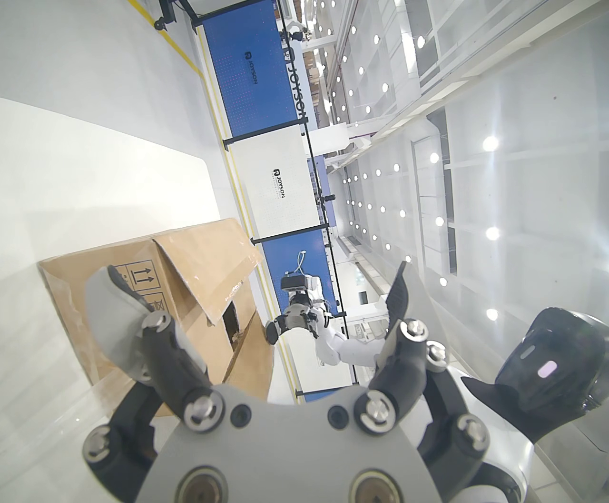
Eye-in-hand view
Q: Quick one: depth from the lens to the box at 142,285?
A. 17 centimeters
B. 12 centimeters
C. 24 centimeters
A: C.
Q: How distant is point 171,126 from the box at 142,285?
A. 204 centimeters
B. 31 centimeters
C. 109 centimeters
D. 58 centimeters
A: A.
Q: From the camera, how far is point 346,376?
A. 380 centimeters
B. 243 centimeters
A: A.
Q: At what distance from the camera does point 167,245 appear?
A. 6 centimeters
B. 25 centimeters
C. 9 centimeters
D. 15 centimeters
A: B.
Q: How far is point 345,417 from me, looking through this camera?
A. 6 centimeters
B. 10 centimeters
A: A.
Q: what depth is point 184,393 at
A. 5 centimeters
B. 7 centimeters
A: B.
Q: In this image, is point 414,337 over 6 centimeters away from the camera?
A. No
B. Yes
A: B.
